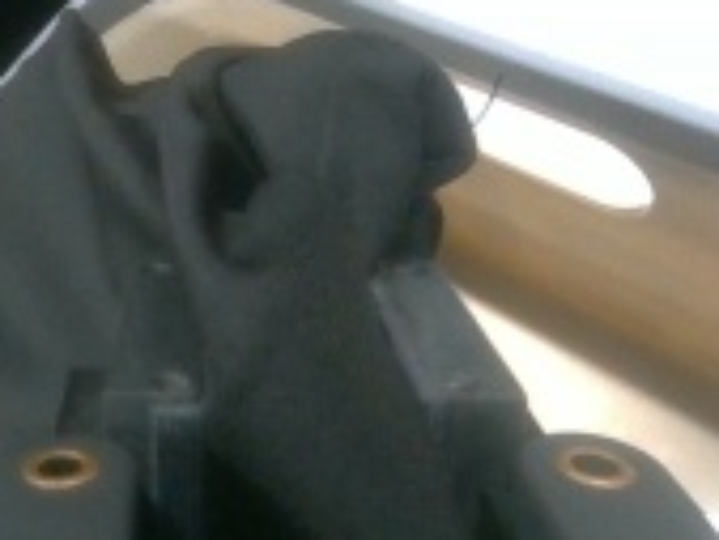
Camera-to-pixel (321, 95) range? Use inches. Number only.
4.9
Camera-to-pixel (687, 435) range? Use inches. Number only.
8.9
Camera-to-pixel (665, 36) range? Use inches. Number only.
11.0
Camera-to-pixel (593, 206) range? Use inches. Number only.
8.0
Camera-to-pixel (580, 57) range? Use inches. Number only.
11.2
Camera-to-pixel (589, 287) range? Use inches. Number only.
9.0
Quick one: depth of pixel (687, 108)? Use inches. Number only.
6.5
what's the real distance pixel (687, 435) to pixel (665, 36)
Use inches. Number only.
4.6
